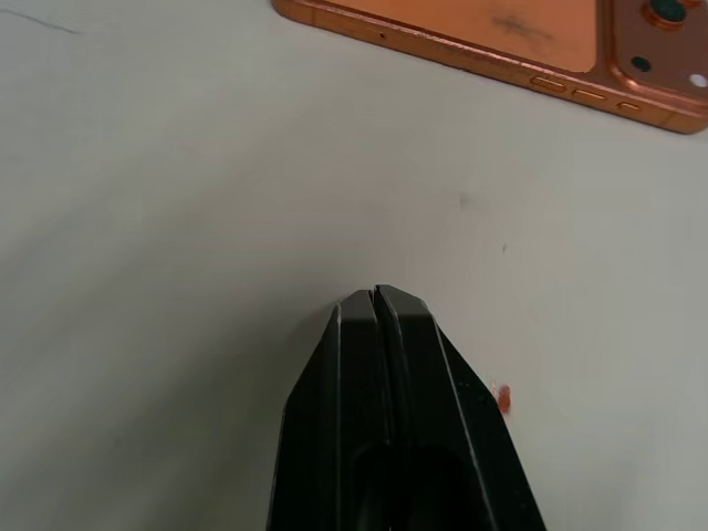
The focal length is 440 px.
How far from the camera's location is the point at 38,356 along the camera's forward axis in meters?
0.090

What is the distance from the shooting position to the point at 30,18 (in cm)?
12.6

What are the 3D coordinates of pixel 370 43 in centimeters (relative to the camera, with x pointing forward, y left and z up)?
(13.7, -0.7, 7.0)

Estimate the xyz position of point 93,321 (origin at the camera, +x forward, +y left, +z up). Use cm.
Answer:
(9.4, 5.5, -1.2)

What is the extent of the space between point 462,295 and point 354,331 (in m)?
0.045

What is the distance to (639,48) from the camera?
140mm

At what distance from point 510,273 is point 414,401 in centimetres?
6.5

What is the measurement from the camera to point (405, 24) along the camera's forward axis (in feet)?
0.429

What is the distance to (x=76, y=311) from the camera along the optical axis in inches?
3.71

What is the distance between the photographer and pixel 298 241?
10.7 centimetres

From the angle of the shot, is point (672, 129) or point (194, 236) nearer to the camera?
point (194, 236)

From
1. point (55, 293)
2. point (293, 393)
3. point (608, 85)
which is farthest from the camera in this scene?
point (608, 85)

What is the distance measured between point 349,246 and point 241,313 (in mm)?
31

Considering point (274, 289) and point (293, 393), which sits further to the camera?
point (274, 289)

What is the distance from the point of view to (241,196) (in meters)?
0.110

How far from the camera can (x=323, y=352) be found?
2.80 inches

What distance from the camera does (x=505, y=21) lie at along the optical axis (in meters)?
0.138

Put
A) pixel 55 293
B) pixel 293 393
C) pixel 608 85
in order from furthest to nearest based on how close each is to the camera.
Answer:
pixel 608 85, pixel 55 293, pixel 293 393

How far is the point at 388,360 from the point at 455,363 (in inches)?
0.40

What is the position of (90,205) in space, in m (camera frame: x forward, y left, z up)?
(0.104, 0.062, 0.014)

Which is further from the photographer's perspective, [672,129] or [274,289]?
[672,129]

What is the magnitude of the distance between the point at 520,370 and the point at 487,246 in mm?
33

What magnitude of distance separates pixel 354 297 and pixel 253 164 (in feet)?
0.158
